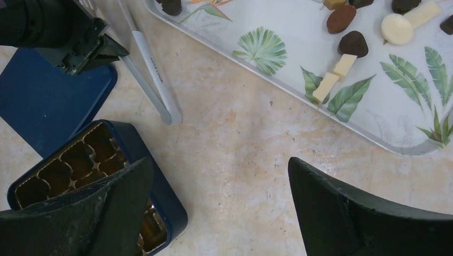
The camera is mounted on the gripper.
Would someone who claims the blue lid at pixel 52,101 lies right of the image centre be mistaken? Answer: yes
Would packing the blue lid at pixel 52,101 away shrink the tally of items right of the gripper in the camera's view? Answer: no
